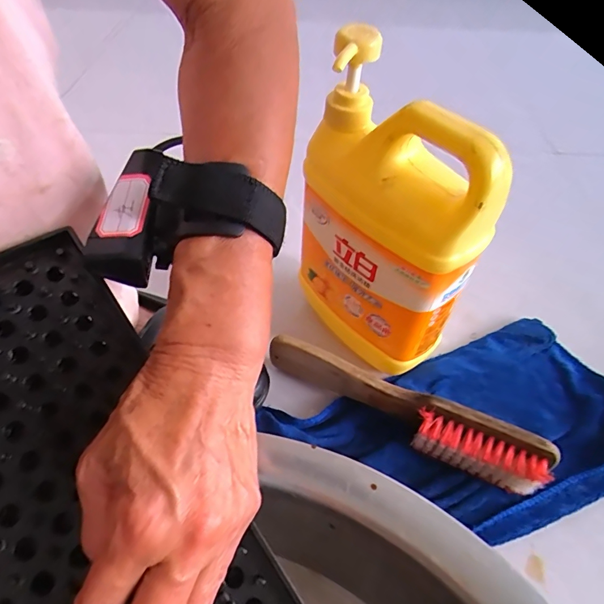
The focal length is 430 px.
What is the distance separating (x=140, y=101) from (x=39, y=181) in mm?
171

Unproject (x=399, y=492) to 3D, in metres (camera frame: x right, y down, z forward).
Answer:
(0.050, 0.098, 0.219)

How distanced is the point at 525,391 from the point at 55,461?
0.368 m

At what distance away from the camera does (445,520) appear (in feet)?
0.692

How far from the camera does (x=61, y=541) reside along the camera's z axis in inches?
7.47

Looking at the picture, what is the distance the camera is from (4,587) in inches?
7.01

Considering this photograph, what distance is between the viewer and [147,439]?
0.552 ft

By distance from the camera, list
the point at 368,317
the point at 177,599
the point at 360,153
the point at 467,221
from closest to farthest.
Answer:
1. the point at 177,599
2. the point at 467,221
3. the point at 360,153
4. the point at 368,317

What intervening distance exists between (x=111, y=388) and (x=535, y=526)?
310 millimetres

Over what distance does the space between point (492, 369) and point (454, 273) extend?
161 millimetres

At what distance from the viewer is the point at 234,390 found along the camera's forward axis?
19.4 centimetres

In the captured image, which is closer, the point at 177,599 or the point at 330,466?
the point at 177,599

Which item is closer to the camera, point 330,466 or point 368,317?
point 330,466

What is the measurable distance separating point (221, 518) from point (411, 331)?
206mm

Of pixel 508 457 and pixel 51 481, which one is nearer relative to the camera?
pixel 51 481

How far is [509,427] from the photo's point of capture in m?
0.309

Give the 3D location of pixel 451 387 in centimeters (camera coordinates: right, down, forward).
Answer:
(13.5, 7.7, 38.3)

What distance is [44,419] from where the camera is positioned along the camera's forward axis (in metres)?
0.206

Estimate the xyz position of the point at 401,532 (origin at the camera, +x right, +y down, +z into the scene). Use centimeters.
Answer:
(5.1, 11.7, 21.7)

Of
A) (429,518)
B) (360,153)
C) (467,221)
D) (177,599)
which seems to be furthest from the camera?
(360,153)

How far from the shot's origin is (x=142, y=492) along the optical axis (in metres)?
0.157

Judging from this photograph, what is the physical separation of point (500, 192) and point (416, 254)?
59 millimetres

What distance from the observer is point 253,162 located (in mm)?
203
